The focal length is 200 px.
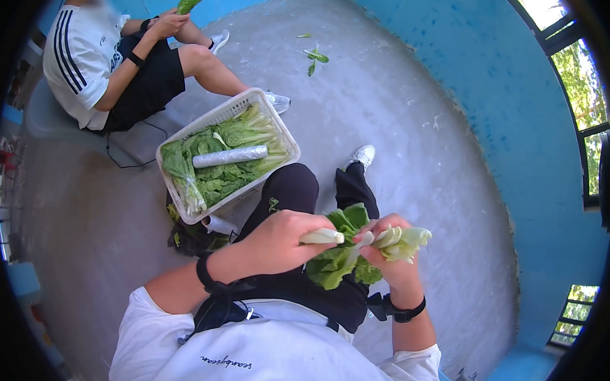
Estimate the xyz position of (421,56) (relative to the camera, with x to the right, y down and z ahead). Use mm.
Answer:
(975, -1098, 1212)

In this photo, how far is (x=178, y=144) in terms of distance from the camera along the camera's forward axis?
0.709m

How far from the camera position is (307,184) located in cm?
51.9

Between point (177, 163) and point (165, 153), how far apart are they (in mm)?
90

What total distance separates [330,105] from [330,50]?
439 millimetres

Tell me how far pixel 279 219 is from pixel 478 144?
190.4 centimetres

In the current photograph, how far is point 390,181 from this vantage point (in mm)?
1097

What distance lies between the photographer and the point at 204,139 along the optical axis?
2.475ft

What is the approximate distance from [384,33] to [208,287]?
1906mm

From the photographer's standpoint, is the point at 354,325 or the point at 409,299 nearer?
the point at 409,299

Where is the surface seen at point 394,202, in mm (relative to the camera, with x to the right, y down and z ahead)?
(522, 75, 1105)

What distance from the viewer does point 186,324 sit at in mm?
245

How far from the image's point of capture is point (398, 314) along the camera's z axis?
283mm

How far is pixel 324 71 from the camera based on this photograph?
1.094 metres

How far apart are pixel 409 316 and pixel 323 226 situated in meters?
0.241

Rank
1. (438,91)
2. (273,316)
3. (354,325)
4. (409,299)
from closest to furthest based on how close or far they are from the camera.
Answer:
1. (409,299)
2. (273,316)
3. (354,325)
4. (438,91)

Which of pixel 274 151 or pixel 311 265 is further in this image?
pixel 274 151

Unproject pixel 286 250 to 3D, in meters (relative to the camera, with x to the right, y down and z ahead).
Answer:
(-0.024, 0.077, 0.252)

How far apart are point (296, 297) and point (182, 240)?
0.736 meters

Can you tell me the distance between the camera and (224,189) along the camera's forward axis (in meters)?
0.746

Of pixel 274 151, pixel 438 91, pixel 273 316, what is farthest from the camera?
pixel 438 91

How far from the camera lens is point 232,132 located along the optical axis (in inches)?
30.66
